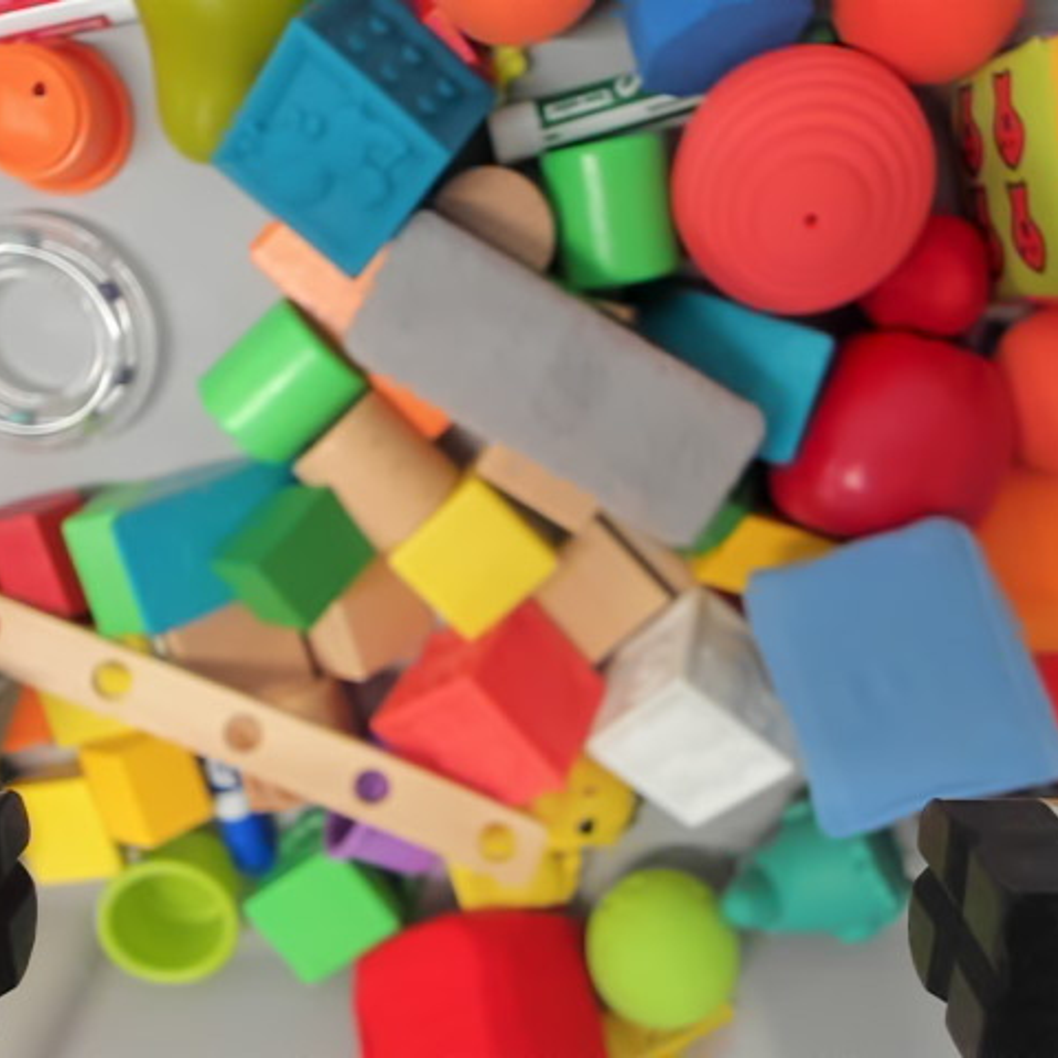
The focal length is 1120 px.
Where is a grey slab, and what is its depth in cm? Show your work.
Position in the image: (552, 400)
Endpoints: (378, 278), (730, 485)
Size in pixels = √((730 - 378)² + (485 - 278)²) = 408 px
True size ≈ 12.7 cm
Depth = focal length × true size / size in pixels = 1120 × 12.7 / 408 = 34.9 cm
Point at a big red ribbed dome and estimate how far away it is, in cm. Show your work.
Position in the image: (807, 179)
Endpoints: (673, 179), (935, 179)
Size in pixels = 935 - 673 = 262 px
True size ≈ 8.0 cm
Depth = focal length × true size / size in pixels = 1120 × 8.0 / 262 = 34.2 cm
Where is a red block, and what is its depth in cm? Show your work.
Position in the image: (477, 988)
Endpoints: (353, 983), (591, 983)
Size in pixels = 591 - 353 = 238 px
True size ≈ 9.7 cm
Depth = focal length × true size / size in pixels = 1120 × 9.7 / 238 = 45.6 cm
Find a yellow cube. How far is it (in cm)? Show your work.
Position in the image: (470, 558)
Endpoints: (430, 606), (519, 514)
Size in pixels = √((519 - 430)² + (606 - 514)²) = 128 px
True size ≈ 4.7 cm
Depth = focal length × true size / size in pixels = 1120 × 4.7 / 128 = 41.1 cm
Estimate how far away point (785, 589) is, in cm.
36.9
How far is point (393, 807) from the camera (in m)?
0.406
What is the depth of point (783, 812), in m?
0.478
